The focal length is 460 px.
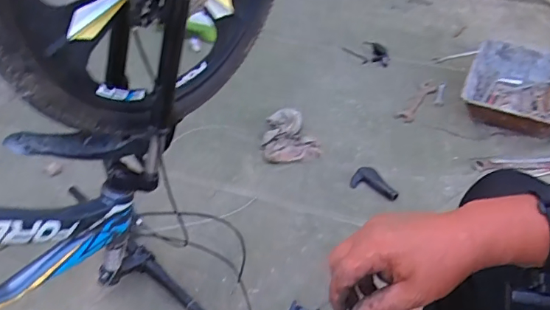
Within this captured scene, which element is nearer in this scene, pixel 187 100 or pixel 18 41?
pixel 18 41

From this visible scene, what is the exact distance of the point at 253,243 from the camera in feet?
3.50

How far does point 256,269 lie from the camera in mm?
1016

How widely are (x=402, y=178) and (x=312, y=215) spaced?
275 millimetres

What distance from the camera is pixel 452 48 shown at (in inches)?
66.93

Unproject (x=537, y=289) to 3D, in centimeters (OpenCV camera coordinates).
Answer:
(21.1, 10.8, 37.3)

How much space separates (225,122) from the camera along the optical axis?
1509mm

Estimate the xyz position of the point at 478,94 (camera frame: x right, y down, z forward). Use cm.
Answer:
(63.3, -18.7, 144.6)

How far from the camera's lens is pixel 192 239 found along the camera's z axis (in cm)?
85.4

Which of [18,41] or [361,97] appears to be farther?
[361,97]

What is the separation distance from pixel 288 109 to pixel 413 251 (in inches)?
43.58

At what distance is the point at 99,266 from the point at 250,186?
43.1 cm

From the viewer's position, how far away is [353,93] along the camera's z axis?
1.53 meters

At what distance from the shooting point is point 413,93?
4.891 feet

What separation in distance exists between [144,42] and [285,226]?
617 mm

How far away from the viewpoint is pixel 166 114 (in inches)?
28.53

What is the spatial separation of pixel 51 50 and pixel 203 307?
56.4 cm

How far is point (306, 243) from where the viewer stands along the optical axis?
1078 millimetres

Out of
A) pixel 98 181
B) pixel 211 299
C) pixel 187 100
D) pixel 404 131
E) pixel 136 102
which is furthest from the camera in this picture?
pixel 404 131

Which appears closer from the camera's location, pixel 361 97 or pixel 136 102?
pixel 136 102

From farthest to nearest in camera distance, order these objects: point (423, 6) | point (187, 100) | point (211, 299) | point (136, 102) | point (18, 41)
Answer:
point (423, 6) → point (211, 299) → point (187, 100) → point (136, 102) → point (18, 41)

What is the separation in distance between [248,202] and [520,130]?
2.601ft

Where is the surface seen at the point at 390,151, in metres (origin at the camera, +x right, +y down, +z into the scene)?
(0.318, -0.009, 1.279)
